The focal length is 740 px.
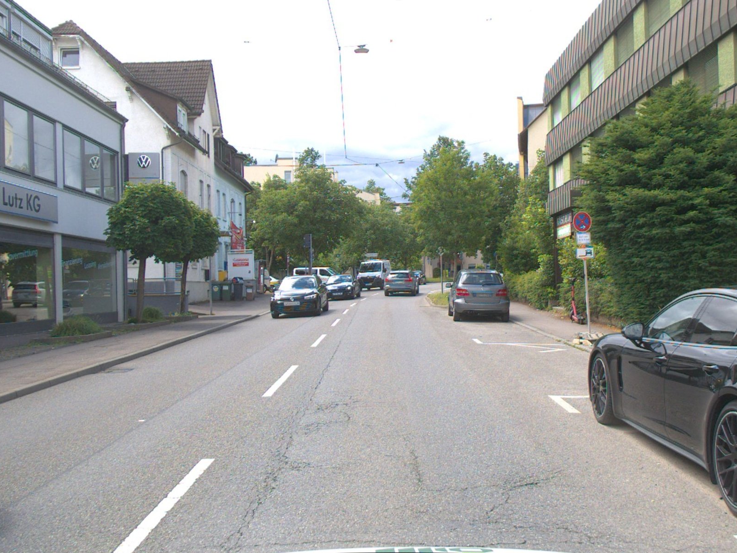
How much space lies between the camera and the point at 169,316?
87.2ft

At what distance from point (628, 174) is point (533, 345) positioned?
401cm

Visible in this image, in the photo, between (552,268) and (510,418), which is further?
(552,268)

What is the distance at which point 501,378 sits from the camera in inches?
406

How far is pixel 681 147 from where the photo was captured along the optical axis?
14.4 metres

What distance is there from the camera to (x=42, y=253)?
27.3 meters

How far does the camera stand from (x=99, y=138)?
87.2ft

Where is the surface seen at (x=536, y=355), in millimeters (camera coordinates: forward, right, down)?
(13206, 3012, 1348)

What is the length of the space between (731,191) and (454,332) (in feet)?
22.6

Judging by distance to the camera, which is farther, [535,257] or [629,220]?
[535,257]

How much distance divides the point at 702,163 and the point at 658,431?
9.67 meters

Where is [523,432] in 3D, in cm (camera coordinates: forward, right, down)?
(688, 145, 138)

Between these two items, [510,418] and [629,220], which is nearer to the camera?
[510,418]

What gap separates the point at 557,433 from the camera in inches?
271

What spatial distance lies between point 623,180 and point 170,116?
88.3 feet

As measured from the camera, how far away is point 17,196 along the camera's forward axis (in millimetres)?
20177

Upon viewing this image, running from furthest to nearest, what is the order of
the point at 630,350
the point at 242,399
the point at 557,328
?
1. the point at 557,328
2. the point at 242,399
3. the point at 630,350

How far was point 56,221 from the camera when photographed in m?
22.4

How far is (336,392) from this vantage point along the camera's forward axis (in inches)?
363

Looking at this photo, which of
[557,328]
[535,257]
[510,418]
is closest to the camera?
[510,418]

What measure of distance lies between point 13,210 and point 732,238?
17319 mm

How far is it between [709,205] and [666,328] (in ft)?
29.5

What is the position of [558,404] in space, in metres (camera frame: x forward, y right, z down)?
(8.30, 2.14, 1.37)
